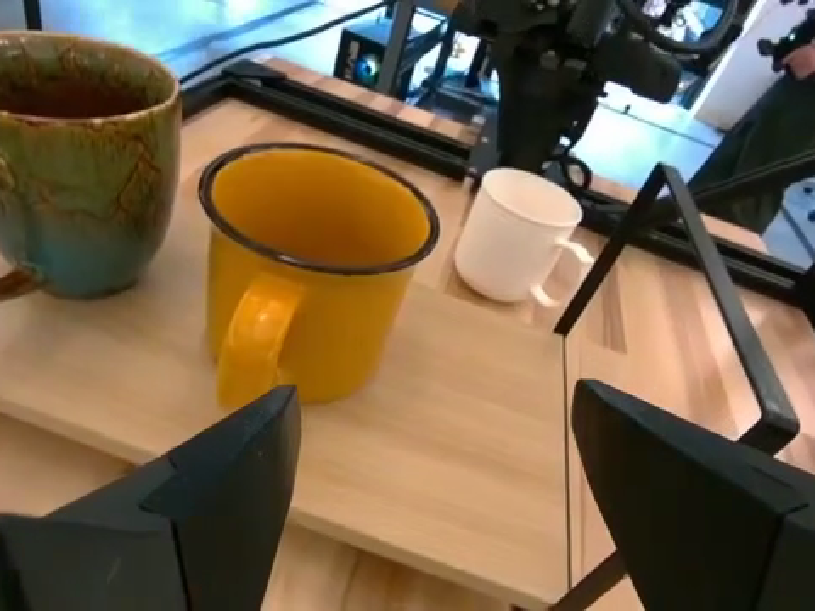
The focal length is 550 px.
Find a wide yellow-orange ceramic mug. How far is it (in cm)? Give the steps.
Pixel: (323, 238)
Endpoints: (315, 146), (330, 399)
Size in pixels = sqrt((330 - 315)^2 + (399 - 146)^2) = 253 px
Real size ≈ 13.5 cm
Distance = focal length * real size / size in pixels = 550 * 13.5 / 253 = 29.3 cm
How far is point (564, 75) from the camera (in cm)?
41.0
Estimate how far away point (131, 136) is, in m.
0.24
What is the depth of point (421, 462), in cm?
27.8
